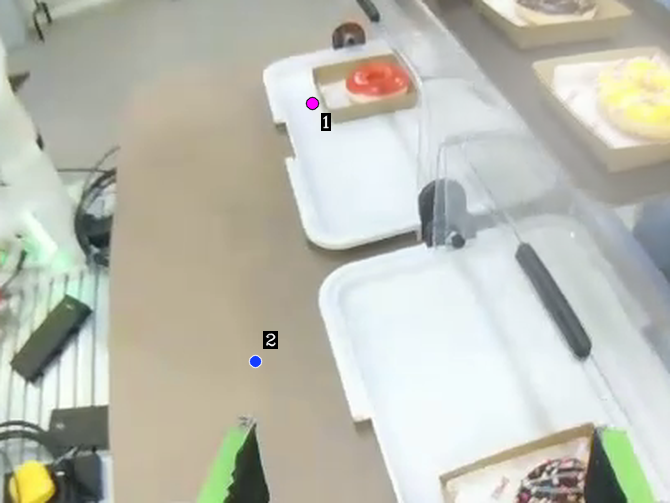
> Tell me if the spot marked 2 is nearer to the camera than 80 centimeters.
Yes.
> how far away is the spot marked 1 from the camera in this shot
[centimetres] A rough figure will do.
About 89 centimeters.
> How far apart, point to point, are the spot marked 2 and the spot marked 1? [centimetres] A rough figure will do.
About 45 centimeters.
